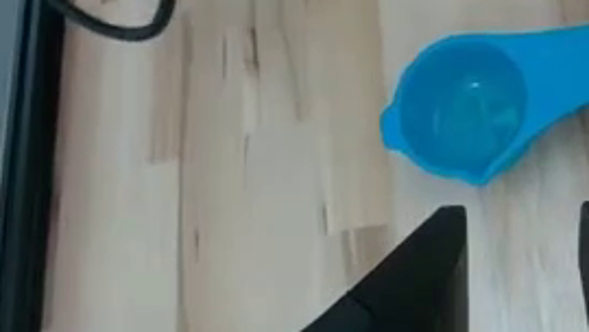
<question>what is distance of the point at <587, 116> to the camera</question>
<answer>About 12.1 inches.</answer>
<question>depth from camera for the point at <145, 311></question>
<answer>Around 16.5 inches.</answer>
<question>whats closer to the camera the point at <258, 158> or the point at <452, 121></question>
<answer>Looks like the point at <452, 121>.</answer>
